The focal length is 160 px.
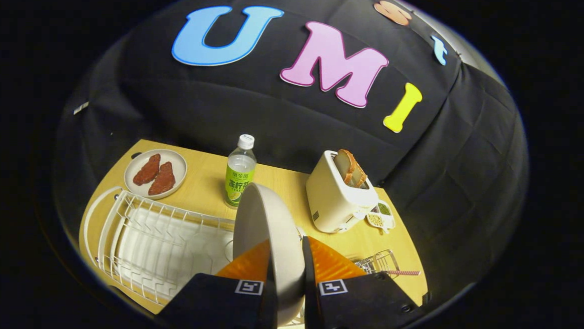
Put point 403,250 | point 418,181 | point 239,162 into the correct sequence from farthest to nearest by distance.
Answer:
point 418,181, point 403,250, point 239,162

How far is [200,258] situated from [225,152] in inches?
17.12

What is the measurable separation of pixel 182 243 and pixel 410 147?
3.661ft

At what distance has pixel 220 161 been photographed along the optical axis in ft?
1.589

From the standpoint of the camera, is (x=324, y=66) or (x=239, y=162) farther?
(x=324, y=66)

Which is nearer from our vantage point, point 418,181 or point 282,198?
point 282,198

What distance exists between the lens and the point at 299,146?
629mm

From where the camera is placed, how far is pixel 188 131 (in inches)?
18.89

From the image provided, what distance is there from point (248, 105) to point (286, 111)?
0.125m

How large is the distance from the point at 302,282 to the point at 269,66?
1.752 feet

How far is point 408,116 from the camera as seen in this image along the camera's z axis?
0.629 m

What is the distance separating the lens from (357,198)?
1.095ft

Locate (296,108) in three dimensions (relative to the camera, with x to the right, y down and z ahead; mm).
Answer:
(15, -213, 520)

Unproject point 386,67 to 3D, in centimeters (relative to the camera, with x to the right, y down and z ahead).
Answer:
(35.9, -43.8, 44.3)

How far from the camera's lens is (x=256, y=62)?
1.262ft

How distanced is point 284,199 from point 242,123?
1.019 feet

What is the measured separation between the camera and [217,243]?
272 millimetres

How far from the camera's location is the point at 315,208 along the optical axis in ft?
1.365

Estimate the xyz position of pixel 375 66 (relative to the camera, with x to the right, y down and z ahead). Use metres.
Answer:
(0.305, -0.420, 0.441)

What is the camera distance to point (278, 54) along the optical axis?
379mm

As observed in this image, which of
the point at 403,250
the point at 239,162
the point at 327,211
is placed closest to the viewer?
the point at 239,162

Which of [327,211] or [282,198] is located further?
[282,198]

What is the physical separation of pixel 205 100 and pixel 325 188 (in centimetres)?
46.6
